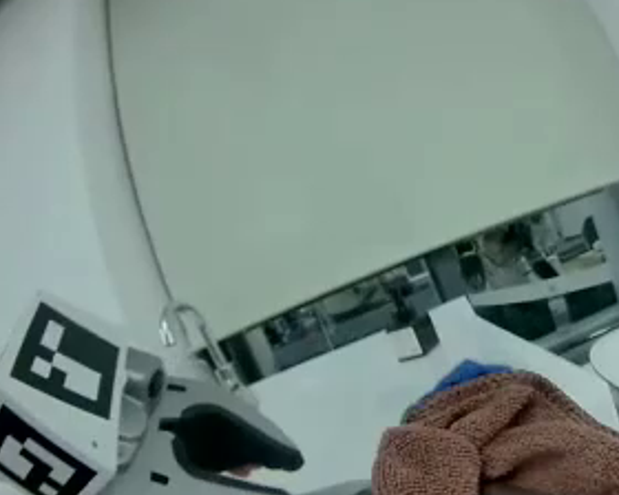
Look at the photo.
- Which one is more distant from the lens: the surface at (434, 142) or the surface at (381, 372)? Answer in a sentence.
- In terms of distance to the camera, between the surface at (434, 142) and the surface at (381, 372) the larger belongs to the surface at (434, 142).
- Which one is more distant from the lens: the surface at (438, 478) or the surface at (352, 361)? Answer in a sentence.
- In terms of distance to the camera, between the surface at (438, 478) and the surface at (352, 361) the larger belongs to the surface at (352, 361).
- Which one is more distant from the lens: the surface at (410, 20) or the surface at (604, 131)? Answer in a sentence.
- In terms of distance to the camera, between the surface at (410, 20) and the surface at (604, 131) the larger belongs to the surface at (410, 20).
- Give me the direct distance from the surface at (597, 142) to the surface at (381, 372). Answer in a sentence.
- The direct distance between the surface at (597, 142) and the surface at (381, 372) works out to 0.876 meters.
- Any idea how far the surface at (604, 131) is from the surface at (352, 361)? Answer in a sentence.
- The direct distance between the surface at (604, 131) and the surface at (352, 361) works out to 0.940 meters.
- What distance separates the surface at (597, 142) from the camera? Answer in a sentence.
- The z-distance from the camera to the surface at (597, 142) is 0.712 meters.
